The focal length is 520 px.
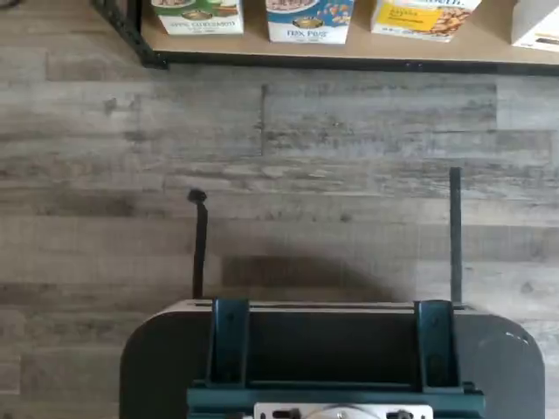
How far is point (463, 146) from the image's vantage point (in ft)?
3.126

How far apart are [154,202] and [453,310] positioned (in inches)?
23.00

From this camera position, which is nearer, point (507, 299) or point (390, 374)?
point (390, 374)

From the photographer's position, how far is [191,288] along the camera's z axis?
96.8cm

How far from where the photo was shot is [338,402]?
56.3 cm

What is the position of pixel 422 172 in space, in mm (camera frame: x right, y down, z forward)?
(245, -85, 954)

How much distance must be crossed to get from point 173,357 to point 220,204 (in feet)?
1.261

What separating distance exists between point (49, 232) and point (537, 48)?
0.914 meters

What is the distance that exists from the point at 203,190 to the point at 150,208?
10.2 cm

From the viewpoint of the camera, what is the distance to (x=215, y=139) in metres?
0.968

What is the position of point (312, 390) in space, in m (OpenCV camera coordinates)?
(0.027, 0.183, 0.565)

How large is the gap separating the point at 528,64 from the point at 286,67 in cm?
41.3

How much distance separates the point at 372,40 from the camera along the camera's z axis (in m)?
0.887

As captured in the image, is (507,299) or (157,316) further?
(507,299)

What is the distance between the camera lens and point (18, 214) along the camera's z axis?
980mm

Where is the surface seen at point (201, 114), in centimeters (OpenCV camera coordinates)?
(-15.8, -19.2, 97.1)

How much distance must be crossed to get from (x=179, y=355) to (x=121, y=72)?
0.582m

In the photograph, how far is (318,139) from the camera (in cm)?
96.1

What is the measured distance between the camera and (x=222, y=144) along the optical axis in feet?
3.175

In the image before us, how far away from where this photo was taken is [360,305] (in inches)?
27.53

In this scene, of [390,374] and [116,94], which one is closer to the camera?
[390,374]
